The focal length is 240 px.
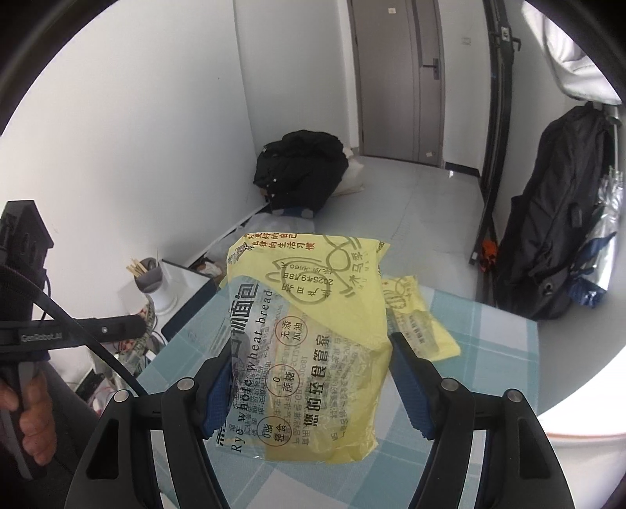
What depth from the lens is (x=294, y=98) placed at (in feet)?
4.20

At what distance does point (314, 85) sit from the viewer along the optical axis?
4.604 feet

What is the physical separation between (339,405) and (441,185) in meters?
1.95

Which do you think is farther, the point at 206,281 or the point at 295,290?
the point at 206,281

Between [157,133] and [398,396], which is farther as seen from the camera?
[157,133]

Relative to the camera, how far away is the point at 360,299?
4.43 inches

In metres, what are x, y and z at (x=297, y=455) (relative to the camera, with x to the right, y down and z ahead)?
(-0.009, 0.076, 0.079)

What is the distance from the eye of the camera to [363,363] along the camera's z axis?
0.10 metres

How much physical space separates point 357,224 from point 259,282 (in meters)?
1.18

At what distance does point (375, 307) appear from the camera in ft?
0.36

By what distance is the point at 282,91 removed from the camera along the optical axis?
1164 millimetres

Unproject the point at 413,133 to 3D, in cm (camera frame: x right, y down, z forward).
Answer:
(90.2, -132.2, 189.3)

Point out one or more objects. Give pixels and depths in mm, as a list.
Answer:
- yellow rye bread bag [313,336]: 98 mm

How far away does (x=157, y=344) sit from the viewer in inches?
23.83

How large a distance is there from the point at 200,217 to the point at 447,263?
1.12 m

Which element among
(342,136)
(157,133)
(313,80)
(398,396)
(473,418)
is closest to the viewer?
(473,418)

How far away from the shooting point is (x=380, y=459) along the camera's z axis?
0.16 m

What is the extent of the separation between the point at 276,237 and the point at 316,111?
6.084 ft
